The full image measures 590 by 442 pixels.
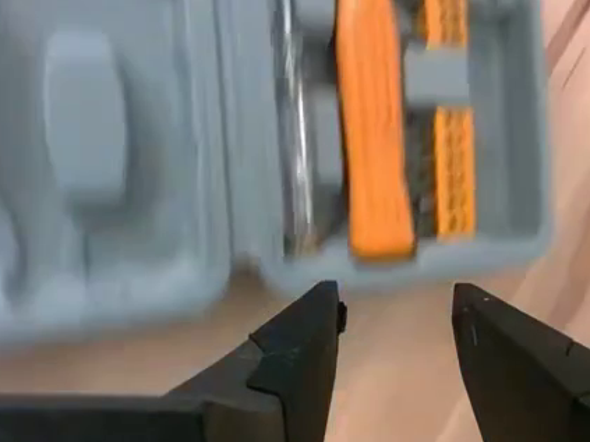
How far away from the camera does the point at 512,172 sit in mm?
191

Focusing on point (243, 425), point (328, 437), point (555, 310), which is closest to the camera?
point (243, 425)

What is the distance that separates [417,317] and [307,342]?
0.120 meters

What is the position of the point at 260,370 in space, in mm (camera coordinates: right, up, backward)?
(-5, -21, -65)

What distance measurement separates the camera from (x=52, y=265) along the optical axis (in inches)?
5.69

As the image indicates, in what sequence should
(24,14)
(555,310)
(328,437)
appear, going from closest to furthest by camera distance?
(24,14)
(328,437)
(555,310)

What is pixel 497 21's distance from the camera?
0.583 feet

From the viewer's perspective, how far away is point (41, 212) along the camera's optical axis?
14.3 centimetres

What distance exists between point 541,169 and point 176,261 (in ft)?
0.519

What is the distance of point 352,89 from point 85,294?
0.346 feet

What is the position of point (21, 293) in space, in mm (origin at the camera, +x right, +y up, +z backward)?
(-79, -21, -142)

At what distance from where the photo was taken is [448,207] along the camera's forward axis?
157mm

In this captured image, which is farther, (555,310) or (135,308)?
(555,310)

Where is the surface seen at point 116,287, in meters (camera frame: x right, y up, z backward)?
(-0.055, -0.021, -0.150)

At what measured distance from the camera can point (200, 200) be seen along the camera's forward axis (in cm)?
15.2

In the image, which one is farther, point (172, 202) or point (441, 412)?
point (441, 412)

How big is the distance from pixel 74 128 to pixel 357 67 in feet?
0.294

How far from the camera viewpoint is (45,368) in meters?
0.145

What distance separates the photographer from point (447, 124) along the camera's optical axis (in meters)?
0.156

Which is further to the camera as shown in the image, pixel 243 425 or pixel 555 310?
pixel 555 310

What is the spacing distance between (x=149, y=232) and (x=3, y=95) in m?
0.056

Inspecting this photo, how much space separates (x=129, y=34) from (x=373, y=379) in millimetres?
150

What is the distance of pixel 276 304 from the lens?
6.46 inches
